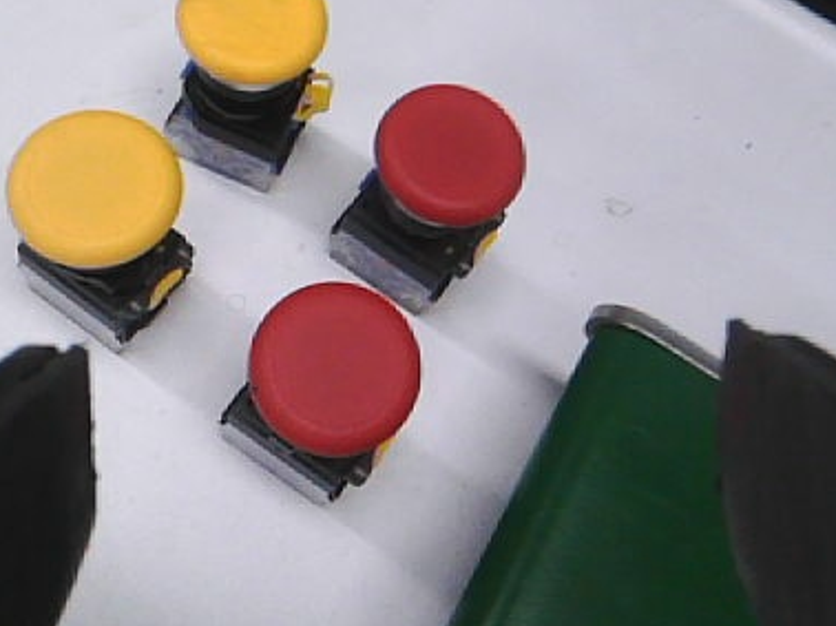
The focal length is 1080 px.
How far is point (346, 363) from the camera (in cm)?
23.4
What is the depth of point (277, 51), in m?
0.266
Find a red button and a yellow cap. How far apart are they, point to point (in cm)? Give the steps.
Red button: pixel (337, 361), depth ~ 23.4 cm
Yellow cap: pixel (96, 175), depth ~ 24.2 cm
Gap in the image plane ~ 6.7 cm
Depth gap = 24.2 - 23.4 = 0.8 cm
Total distance = sqrt(gap in the image plane**2 + depth gap**2) = sqrt(6.7**2 + 0.8**2) = 6.7 cm
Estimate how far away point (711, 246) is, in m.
0.350
